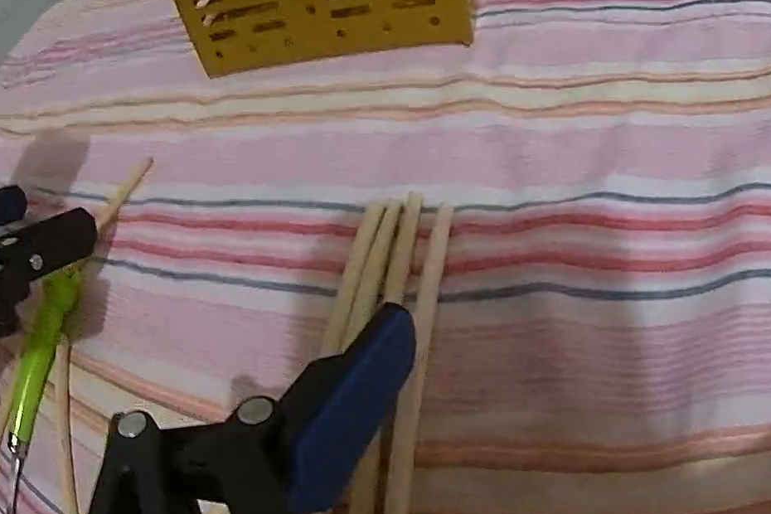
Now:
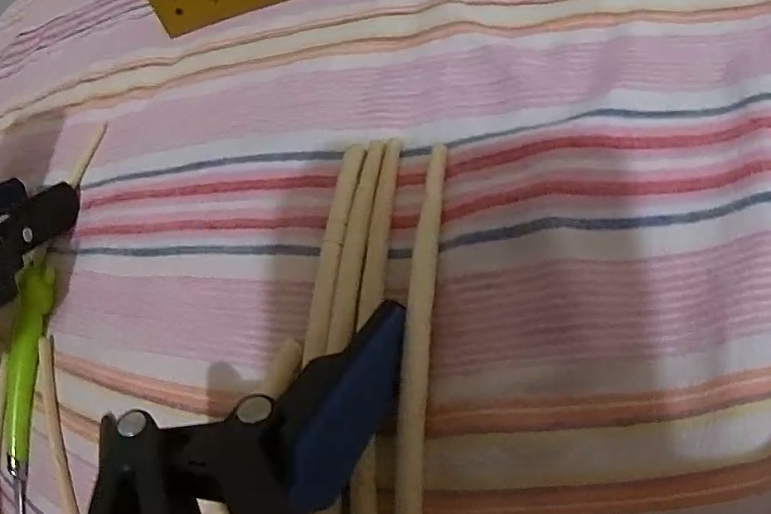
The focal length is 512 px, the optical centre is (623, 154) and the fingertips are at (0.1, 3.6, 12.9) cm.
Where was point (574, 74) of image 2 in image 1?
[576, 157]
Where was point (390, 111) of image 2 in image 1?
[408, 175]
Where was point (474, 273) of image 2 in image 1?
[473, 325]
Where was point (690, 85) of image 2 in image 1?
[682, 174]
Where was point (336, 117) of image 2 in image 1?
[358, 175]
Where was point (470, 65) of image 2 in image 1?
[483, 141]
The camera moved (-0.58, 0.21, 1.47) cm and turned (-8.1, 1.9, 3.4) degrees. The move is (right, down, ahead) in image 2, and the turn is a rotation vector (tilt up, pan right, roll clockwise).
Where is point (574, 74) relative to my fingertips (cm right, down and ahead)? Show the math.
In image 1: (576, 157)
Lens distortion: too large to triangulate
Depth ~ 14.9 cm
Right of the camera = (x - centre x) * depth / focal length = (574 - 623) * 14.9 / 512 = -1.4 cm
Down from the camera = (y - centre y) * depth / focal length = (74 - 154) * 14.9 / 512 = -2.3 cm
Offset = (right, down, depth) - fingertips = (-1.4, -2.3, 14.9) - (0.1, 3.6, 12.9) = (-1.5, -5.9, 2.0) cm
If I closed now, would that point be between the fingertips? no
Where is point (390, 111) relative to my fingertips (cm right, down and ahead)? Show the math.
In image 1: (408, 175)
Lens distortion: too large to triangulate
Depth ~ 14.1 cm
Right of the camera ~ -6.9 cm
Down from the camera ~ -1.3 cm
Offset = (right, down, depth) - fingertips = (-6.9, -1.3, 14.1) - (0.1, 3.6, 12.9) = (-7.0, -4.9, 1.2) cm
If I closed now, would that point be between the fingertips? no
